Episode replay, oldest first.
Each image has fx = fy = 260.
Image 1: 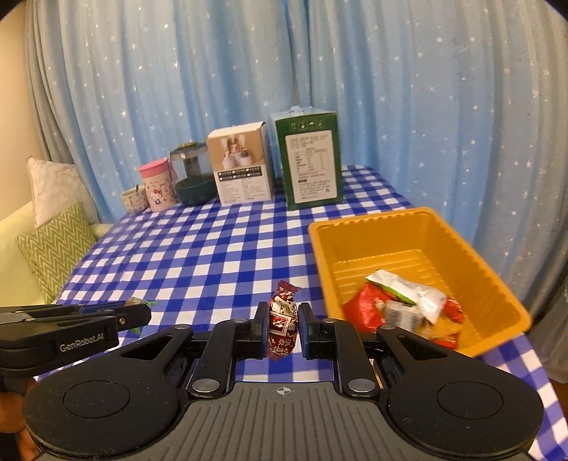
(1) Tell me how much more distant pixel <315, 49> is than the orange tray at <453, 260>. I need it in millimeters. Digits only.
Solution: 325
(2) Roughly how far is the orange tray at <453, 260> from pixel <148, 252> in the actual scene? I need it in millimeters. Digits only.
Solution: 572
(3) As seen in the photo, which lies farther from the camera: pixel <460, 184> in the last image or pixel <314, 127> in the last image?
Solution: pixel <460, 184> in the last image
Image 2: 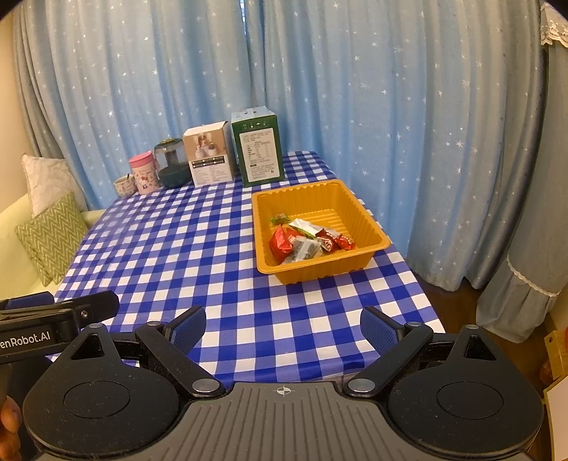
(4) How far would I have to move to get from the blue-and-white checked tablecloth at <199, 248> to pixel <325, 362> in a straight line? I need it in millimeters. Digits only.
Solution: 379
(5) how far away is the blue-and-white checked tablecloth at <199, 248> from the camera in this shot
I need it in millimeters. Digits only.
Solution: 575
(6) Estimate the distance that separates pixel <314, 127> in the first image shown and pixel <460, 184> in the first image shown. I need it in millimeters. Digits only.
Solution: 659
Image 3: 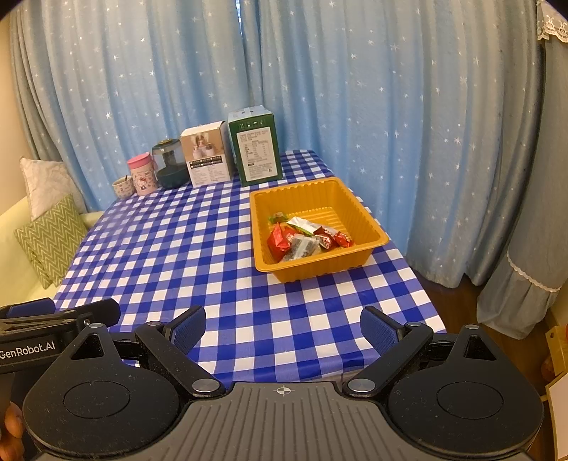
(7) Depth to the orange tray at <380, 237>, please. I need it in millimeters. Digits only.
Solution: 418
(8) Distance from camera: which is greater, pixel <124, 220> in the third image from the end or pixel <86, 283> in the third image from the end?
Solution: pixel <124, 220> in the third image from the end
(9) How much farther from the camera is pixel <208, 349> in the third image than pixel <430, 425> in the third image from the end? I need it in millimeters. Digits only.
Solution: 327
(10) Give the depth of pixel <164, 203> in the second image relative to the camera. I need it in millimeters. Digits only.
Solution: 787
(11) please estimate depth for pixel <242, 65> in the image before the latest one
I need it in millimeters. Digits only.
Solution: 811
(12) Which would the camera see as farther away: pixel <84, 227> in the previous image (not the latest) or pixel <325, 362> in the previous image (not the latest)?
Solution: pixel <84, 227> in the previous image (not the latest)
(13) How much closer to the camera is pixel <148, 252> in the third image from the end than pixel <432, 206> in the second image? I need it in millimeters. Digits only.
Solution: 560
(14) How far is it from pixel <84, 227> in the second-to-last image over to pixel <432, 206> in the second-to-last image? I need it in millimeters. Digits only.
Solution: 1845
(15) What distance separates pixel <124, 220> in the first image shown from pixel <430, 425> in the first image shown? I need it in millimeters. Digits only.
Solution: 854
